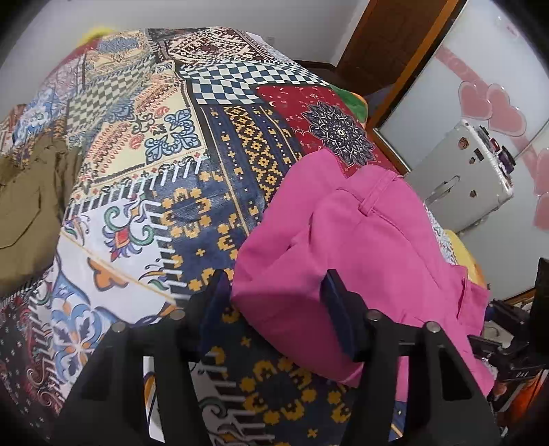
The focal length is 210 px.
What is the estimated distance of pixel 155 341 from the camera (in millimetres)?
62

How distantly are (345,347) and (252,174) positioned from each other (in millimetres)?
146

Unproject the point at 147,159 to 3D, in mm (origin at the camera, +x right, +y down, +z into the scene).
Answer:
(-109, -52, 151)

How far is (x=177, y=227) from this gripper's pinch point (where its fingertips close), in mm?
81

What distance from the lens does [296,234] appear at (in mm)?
121

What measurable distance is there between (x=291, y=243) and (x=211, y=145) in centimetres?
11.5

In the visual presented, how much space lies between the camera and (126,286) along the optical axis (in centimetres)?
11.6

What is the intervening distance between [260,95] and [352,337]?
0.906ft

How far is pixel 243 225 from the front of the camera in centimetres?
16.2

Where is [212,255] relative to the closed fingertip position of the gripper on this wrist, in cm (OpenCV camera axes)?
(-4.5, -1.0, 1.4)

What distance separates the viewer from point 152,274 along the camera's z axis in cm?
12.5

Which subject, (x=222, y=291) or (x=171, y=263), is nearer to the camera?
(x=222, y=291)

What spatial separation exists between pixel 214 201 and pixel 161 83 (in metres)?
0.16

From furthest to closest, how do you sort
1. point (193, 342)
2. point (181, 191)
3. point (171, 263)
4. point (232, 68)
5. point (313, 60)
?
point (313, 60)
point (232, 68)
point (181, 191)
point (171, 263)
point (193, 342)

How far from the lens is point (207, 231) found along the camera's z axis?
0.500 feet

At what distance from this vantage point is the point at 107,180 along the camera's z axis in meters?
0.13

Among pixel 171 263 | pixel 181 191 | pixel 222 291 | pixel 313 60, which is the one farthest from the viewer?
pixel 313 60

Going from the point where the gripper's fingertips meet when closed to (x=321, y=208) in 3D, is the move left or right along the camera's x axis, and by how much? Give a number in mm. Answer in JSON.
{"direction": "right", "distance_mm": 28}

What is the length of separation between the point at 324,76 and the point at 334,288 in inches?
83.70

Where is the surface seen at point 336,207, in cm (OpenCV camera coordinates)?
(3.6, -0.8, 12.3)

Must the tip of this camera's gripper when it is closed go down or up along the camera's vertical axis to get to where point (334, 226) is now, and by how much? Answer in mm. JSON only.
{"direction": "up", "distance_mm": 32}

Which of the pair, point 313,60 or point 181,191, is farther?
point 313,60

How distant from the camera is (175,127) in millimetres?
165

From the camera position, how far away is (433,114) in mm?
796

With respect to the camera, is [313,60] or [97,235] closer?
[97,235]

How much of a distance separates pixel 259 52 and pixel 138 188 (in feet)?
1.18

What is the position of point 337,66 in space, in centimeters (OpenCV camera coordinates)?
(63.6, -159.4, 167.4)
